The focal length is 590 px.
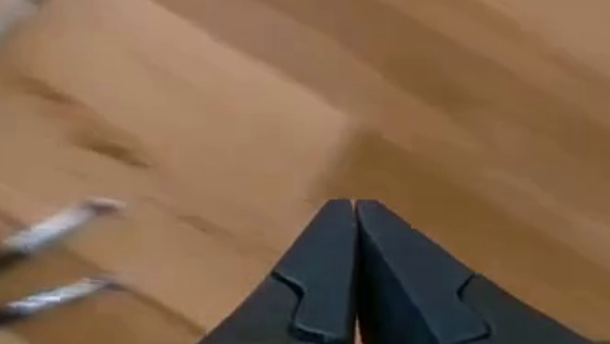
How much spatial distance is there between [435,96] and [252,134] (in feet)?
0.196

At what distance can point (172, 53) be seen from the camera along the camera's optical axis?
19.7 cm

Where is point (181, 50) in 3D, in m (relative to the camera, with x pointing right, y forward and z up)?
(-0.041, 0.196, 0.041)

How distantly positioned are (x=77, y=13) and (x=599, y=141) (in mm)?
174

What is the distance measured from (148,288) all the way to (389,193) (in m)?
0.089

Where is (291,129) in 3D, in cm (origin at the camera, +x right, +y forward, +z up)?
(-0.4, 19.3, 1.4)

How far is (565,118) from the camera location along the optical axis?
6.96 inches

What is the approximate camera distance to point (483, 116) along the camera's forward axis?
181mm

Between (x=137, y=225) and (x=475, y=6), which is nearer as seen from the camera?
(x=475, y=6)

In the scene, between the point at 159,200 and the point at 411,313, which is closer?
the point at 411,313

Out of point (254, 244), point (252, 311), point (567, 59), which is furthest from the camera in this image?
point (254, 244)

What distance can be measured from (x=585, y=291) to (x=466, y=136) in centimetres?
5.8

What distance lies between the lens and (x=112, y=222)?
0.208 meters

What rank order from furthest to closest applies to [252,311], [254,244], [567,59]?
[254,244] > [567,59] > [252,311]

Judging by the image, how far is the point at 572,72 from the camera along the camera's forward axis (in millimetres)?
175

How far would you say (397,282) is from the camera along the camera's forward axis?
7.6 centimetres

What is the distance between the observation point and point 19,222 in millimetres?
215

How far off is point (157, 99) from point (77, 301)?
78 mm

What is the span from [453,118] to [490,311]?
0.123 metres

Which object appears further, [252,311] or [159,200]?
[159,200]

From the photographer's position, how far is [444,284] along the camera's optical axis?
0.074m

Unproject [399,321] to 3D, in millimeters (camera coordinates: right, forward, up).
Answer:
(12, 77, -19)

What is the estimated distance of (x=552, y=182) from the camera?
0.590 feet
